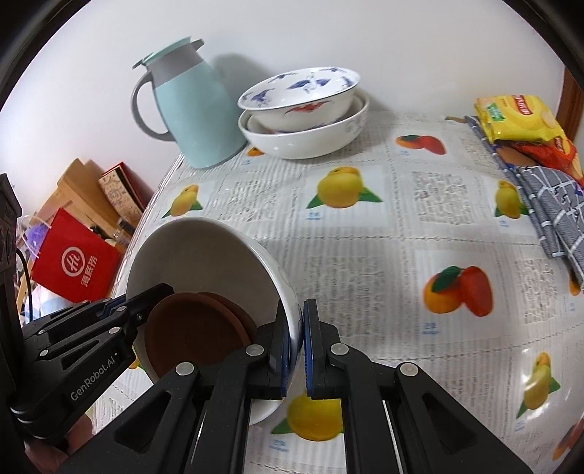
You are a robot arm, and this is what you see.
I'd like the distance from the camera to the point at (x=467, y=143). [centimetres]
26.5 centimetres
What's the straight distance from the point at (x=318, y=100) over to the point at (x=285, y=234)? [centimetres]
15.9 centimetres
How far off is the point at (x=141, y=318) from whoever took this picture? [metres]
0.108 metres
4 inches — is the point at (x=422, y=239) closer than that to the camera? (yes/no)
no
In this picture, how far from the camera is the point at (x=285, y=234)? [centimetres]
24.8 centimetres
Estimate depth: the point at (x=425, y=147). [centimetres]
27.5 centimetres
